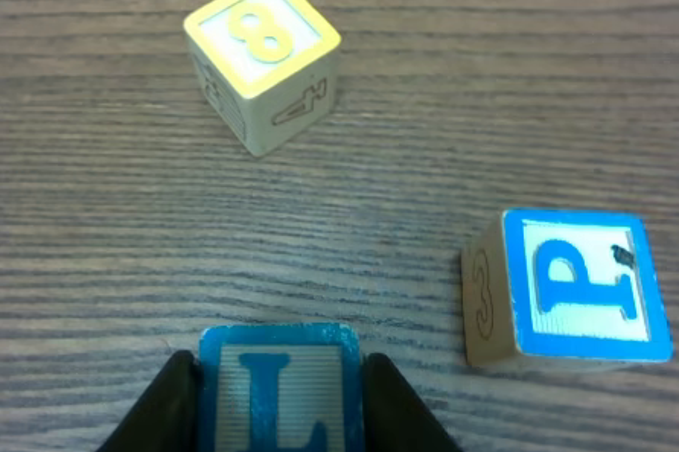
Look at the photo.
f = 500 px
Q1. In this photo, which way should my eyes move to go from the blue-topped cube located at (564, 305) to the blue cube located at (279, 423), left or right?
A1. left

Q2. If the blue cube located at (279, 423) were pushed straight away from the blue-topped cube located at (564, 305), which way would it move from the camera's view, right or left?
A2. left

